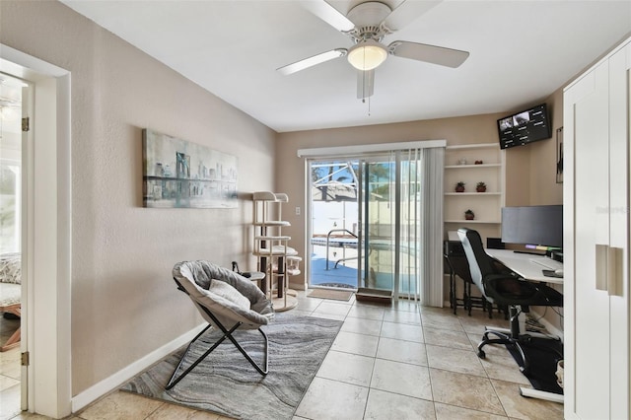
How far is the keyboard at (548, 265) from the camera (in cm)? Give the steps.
Opposite edges: (530, 260), (563, 270)
True size ≈ 30.6 cm
Size in the image = √((563 − 530)² + (270 − 260)²) = 34 px
Focal length ≈ 270 px
Distance = focal length × true size / size in the image = 270 × 30.6 / 34 = 243.0 cm
